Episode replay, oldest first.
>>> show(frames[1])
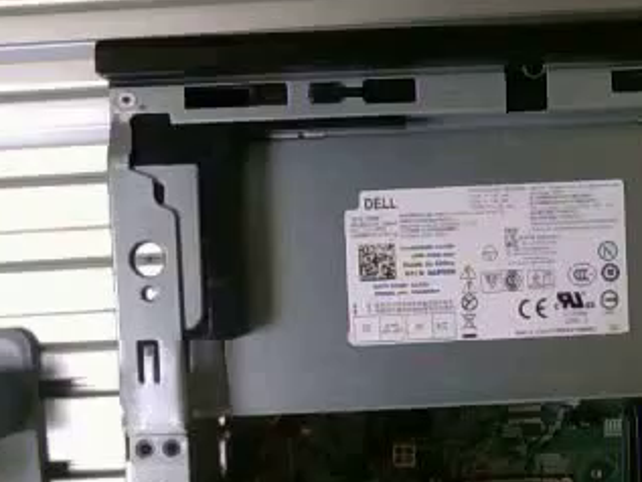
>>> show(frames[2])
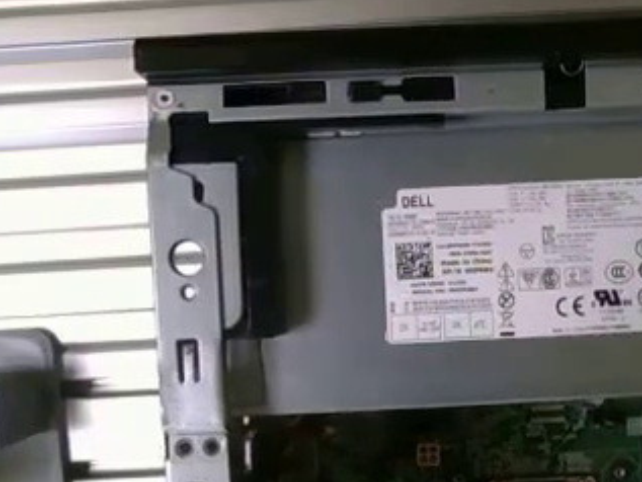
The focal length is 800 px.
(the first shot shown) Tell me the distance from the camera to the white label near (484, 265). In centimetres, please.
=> 22.0 cm
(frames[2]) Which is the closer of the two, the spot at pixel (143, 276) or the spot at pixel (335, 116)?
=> The spot at pixel (335, 116)
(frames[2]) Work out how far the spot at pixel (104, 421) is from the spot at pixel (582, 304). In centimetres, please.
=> 25.0 cm
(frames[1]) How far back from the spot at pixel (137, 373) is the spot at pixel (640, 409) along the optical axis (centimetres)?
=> 13.7 cm
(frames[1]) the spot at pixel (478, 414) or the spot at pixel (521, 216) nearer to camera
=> The spot at pixel (521, 216)
